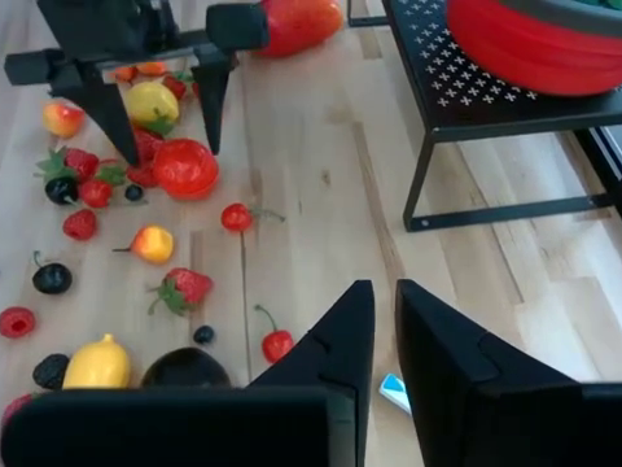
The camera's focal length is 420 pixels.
In image terms, the vertical direction the dark berry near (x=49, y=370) must move to reach the black perforated metal stand near (x=476, y=108) is up.
Increasing the gripper's distance from the dark berry requires a lateral move to the right.
For the black perforated metal stand near (x=476, y=108) to line up with the gripper, a person would need to move it in this view to the left.
